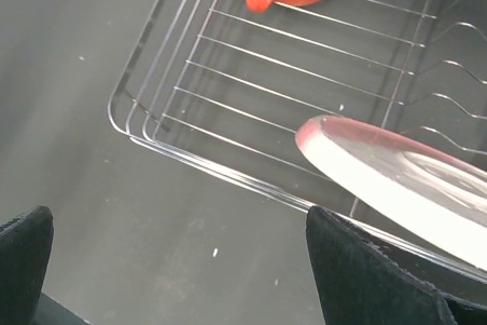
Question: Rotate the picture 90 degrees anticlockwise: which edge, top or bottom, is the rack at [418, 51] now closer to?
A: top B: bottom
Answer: A

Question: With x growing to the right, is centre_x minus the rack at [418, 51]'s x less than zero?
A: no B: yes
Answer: B

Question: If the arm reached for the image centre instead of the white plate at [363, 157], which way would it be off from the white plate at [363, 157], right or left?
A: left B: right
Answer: A

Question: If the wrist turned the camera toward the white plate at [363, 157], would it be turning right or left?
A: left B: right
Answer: B

